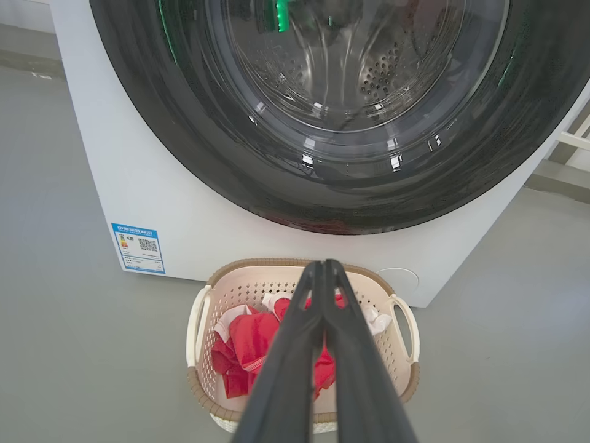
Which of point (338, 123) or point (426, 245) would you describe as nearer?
point (338, 123)

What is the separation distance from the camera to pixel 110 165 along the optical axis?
38.4cm

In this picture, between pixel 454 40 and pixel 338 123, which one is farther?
pixel 338 123

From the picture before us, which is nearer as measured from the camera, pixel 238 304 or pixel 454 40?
pixel 454 40

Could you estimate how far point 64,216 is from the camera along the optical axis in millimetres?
600

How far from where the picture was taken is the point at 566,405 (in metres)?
0.476

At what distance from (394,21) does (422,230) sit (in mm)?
279

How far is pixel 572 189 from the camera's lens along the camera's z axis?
1.062 meters

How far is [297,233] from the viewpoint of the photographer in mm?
447

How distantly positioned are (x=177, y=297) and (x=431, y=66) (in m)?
0.505

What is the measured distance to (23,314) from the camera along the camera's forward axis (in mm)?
459

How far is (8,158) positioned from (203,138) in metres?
0.599

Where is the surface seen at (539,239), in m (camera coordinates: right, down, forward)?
(0.786, 0.061, 0.872)

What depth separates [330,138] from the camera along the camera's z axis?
374mm

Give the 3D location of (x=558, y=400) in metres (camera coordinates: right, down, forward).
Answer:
(0.476, 0.328, 0.481)

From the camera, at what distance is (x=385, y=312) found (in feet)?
1.453

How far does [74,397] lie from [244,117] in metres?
0.404

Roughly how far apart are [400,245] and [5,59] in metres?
1.156

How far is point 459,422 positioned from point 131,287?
1.850 ft

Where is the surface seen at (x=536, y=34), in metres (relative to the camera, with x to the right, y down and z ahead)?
(0.221, -0.174, 0.241)

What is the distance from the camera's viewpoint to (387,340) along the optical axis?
43.2 cm
